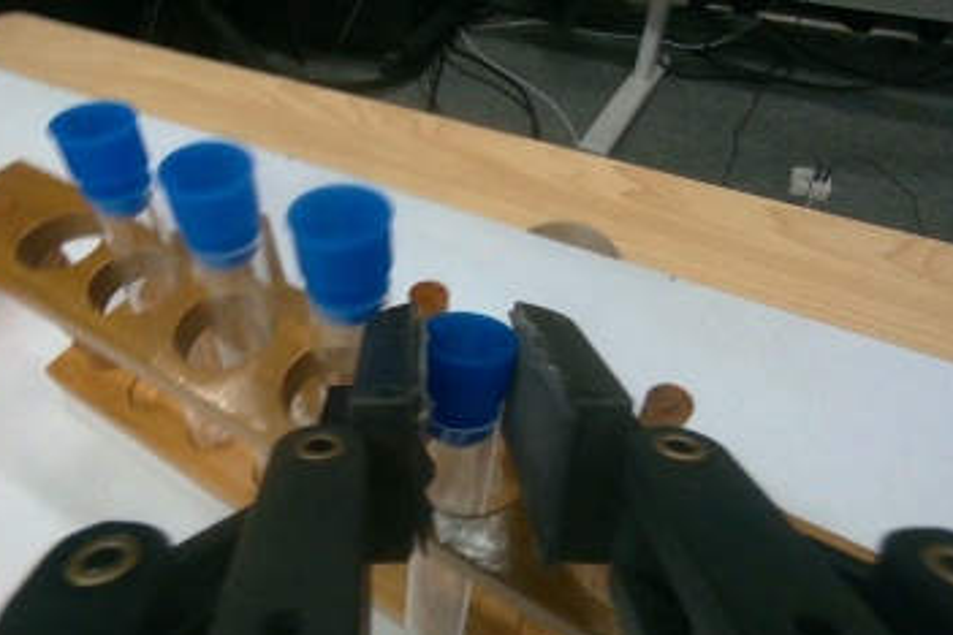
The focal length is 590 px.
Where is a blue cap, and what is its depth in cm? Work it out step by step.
Location: (340, 213)
Edges: (340, 185), (340, 321)
Size in pixels = 321 - 185 = 136 px
True size ≈ 1.9 cm
Depth = focal length · true size / size in pixels = 590 · 1.9 / 136 = 8.2 cm
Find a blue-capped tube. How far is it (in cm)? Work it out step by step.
Location: (93, 128)
Edges: (85, 104), (170, 292)
Size in pixels = √((170 - 85)² + (292 - 104)²) = 206 px
True size ≈ 4.3 cm
Depth = focal length · true size / size in pixels = 590 · 4.3 / 206 = 12.3 cm
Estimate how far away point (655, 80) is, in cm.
148.4
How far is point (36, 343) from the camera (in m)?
0.244
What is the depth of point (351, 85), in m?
1.543
